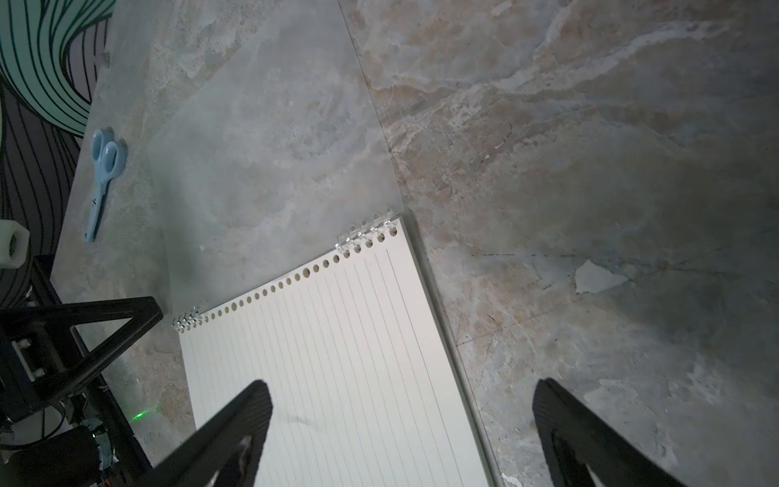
| end effector to the cream notebook axial | 8.5 centimetres |
| required lateral move for the cream notebook | left |
